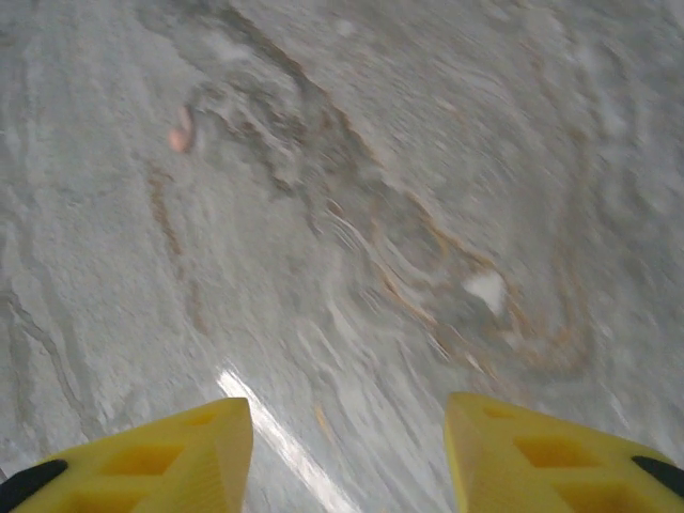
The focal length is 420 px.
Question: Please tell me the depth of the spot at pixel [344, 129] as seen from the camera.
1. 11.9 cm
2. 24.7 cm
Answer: 2

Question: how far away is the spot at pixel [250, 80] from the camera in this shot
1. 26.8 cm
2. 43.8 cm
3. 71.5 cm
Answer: 1

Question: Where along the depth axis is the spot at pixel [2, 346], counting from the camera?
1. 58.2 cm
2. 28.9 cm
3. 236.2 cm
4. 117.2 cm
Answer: 2

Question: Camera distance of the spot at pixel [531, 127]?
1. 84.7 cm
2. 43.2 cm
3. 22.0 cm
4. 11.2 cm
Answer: 3

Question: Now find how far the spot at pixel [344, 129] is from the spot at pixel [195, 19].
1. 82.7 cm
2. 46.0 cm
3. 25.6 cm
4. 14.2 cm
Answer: 4

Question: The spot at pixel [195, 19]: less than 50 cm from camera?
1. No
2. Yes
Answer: 2

